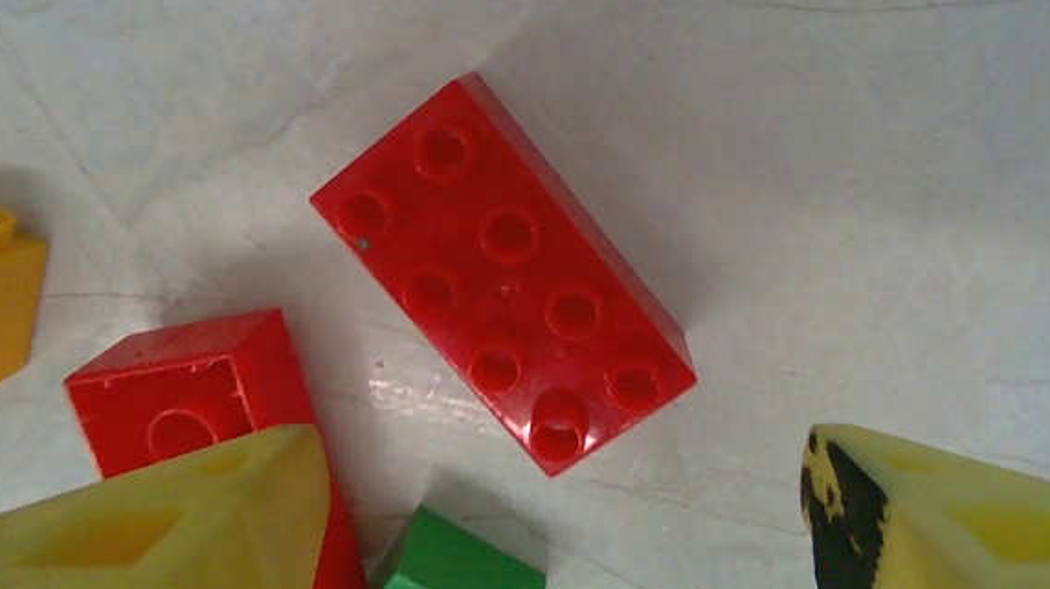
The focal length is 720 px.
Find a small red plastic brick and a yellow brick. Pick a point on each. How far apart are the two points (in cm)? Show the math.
Small red plastic brick: at (456, 211), depth ≈ 11.2 cm
Yellow brick: at (6, 257), depth ≈ 13.0 cm
Gap across the image ≈ 8.5 cm
Depth gap = 13.0 - 11.2 = 1.8 cm
Straight-line distance = sqrt(gap across the image^2 + depth gap^2) = sqrt(8.5^2 + 1.8^2) = 8.7 cm
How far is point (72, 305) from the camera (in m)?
0.143
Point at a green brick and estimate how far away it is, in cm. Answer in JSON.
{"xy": [446, 582], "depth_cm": 13.6}
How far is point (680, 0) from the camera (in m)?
0.123
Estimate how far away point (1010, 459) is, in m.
0.140
